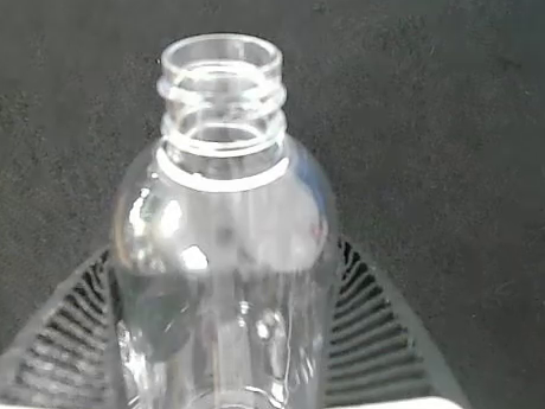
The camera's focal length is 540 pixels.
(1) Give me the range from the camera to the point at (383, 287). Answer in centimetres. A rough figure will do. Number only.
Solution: 11
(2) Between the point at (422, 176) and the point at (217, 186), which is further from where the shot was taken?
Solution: point at (422, 176)
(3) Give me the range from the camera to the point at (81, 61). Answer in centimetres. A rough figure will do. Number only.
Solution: 23
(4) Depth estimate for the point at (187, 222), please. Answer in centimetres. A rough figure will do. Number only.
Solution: 11
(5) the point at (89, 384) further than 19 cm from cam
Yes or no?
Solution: No.
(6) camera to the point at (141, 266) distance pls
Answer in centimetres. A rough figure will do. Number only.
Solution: 11
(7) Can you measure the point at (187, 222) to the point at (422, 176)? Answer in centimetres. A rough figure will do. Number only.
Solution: 13
